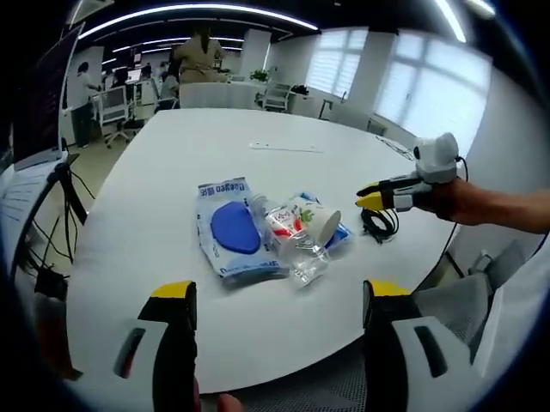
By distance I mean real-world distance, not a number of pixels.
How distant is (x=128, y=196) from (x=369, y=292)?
0.434 metres

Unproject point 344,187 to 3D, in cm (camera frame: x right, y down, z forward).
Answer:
(18.7, -5.0, 50.9)

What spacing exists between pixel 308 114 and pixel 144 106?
14.517ft

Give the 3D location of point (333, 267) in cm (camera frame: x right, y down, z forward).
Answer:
(9.0, 10.7, 28.8)

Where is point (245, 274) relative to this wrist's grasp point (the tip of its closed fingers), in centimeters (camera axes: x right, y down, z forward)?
(-4.3, 4.2, 10.0)

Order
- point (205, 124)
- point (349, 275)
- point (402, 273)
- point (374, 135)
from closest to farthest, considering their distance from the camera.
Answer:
1. point (349, 275)
2. point (402, 273)
3. point (205, 124)
4. point (374, 135)

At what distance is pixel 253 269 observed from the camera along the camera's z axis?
23.0cm

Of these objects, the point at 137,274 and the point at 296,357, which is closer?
the point at 296,357

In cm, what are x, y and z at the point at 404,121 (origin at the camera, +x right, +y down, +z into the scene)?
(184.4, -123.6, 202.4)

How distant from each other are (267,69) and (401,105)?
4.655m

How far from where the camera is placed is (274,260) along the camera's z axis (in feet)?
0.879

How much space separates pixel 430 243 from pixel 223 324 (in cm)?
57.1

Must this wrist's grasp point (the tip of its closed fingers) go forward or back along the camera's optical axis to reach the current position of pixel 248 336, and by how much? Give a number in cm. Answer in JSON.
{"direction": "forward", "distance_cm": 5.4}

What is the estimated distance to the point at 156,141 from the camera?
49.6 centimetres

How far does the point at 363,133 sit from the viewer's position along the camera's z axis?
1337mm

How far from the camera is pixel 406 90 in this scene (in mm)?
1828

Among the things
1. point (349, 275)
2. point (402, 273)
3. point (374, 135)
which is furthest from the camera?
point (374, 135)

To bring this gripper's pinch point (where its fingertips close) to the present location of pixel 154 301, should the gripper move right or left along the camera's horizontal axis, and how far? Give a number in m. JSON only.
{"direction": "left", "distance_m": 0.064}

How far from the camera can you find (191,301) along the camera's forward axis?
8.0cm

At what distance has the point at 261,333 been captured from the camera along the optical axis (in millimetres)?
184

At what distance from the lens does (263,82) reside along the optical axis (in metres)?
2.937

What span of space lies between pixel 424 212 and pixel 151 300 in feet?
2.595

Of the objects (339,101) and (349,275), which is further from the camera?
(339,101)

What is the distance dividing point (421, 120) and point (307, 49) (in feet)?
12.374

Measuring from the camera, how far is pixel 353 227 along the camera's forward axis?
0.382m

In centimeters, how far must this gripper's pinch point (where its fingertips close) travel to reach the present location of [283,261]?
14.0

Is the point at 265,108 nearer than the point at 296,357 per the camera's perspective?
No
